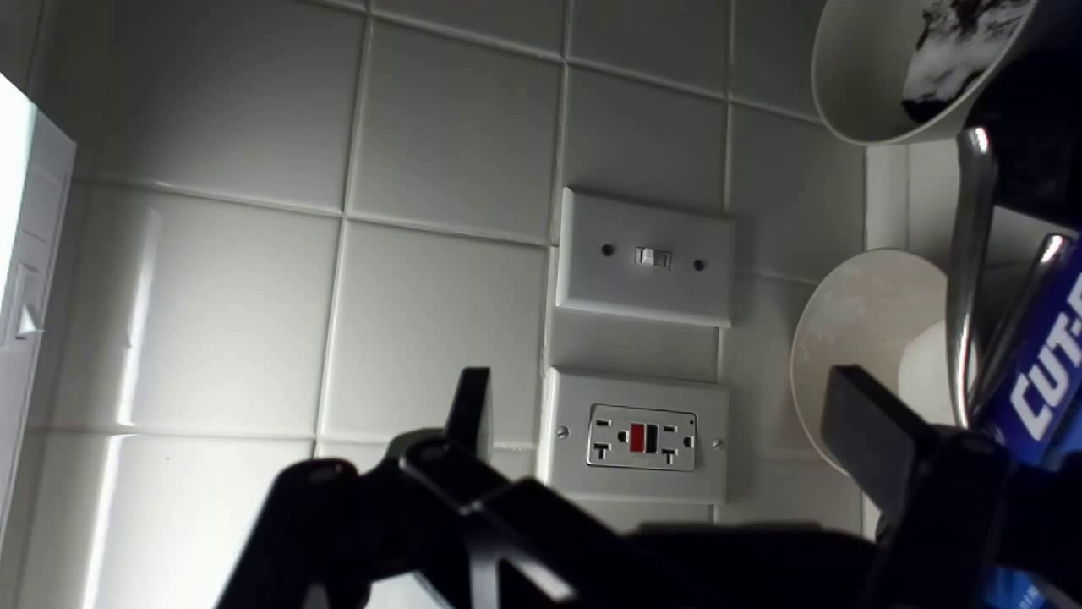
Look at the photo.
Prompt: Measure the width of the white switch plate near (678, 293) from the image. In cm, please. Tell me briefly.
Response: Close to 6.6 cm.

